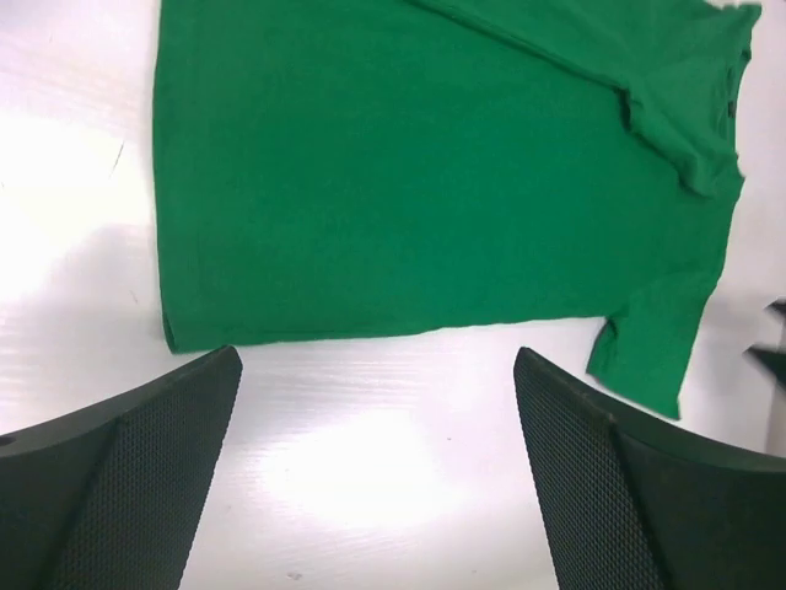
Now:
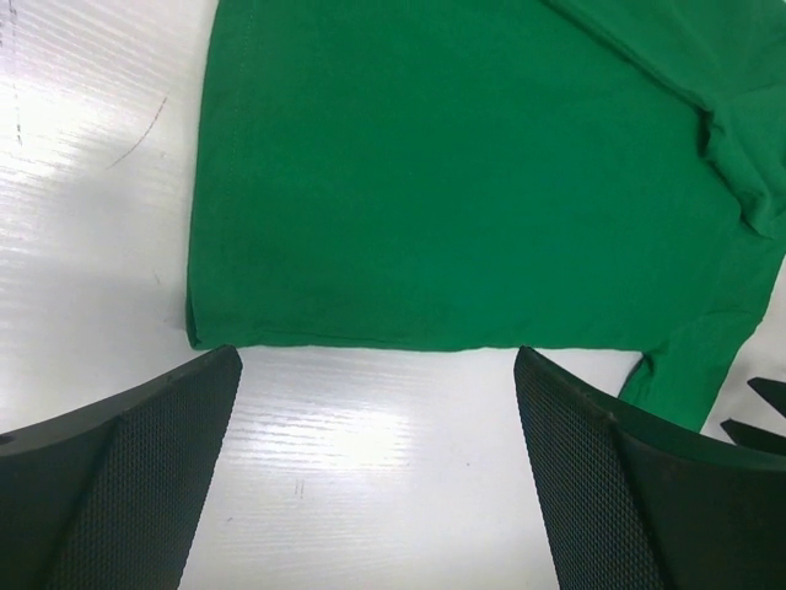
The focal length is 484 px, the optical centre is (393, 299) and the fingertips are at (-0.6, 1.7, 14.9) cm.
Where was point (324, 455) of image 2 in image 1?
[311, 442]
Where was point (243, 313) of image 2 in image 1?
[213, 320]
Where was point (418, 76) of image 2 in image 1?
[341, 97]
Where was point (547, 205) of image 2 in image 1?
[482, 193]
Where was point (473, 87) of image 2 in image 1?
[394, 99]
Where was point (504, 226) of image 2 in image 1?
[444, 217]
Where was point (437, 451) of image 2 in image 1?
[420, 429]
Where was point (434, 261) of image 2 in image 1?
[382, 255]
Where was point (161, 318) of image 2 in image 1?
[143, 332]
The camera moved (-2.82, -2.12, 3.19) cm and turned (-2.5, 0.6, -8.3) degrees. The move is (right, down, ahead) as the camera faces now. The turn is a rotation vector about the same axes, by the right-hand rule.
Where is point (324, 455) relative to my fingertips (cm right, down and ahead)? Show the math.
In image 1: (311, 442)
Lens distortion: small
Corrected for the turn = (311, 442) rotated by (2.5, -0.6, 8.3) degrees = (289, 406)
Disparity in y = 406 - 455 = -49 px
Pixels from centre = 406 - 299 = 107 px
Depth = (focal length * move down - pixels from centre * move ahead) / disparity = (484 * (-2.12) - 107 * 3.19) / (-49) = (-1026.08 - 341.33) / (-49) = -1367.41 / (-49) = 27.9 cm
Right of the camera = (x - centre x) * depth / focal length = (324 - 393) * 27.9 / 484 = -4.0 cm
Down from the camera = (y - centre y) * depth / focal length = (455 - 299) * 27.9 / 484 = 9.0 cm
From the fingertips = (right, down, depth) - fingertips = (-4.0, 9.0, 27.9) - (-0.6, 1.7, 14.9) = (-3.4, 7.3, 13.0) cm
Between the fingers? no
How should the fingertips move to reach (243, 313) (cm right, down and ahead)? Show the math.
In image 1: (213, 320)
Lens distortion: small
Corrected for the turn = (213, 320) rotated by (2.5, -0.6, 8.3) degrees = (208, 272)
Disparity in y = 272 - 313 = -41 px
Pixels from centre = 272 - 299 = -27 px
Depth = (focal length * move down - pixels from centre * move ahead) / disparity = (484 * (-2.12) - (-27) * 3.19) / (-41) = (-1026.08 - (-86.13)) / (-41) = -939.95 / (-41) = 22.9 cm
Right of the camera = (x - centre x) * depth / focal length = (243 - 393) * 22.9 / 484 = -7.1 cm
Down from the camera = (y - centre y) * depth / focal length = (313 - 299) * 22.9 / 484 = 0.7 cm
From the fingertips = (right, down, depth) - fingertips = (-7.1, 0.7, 22.9) - (-0.6, 1.7, 14.9) = (-6.5, -1.0, 8.0) cm
Between the fingers? no
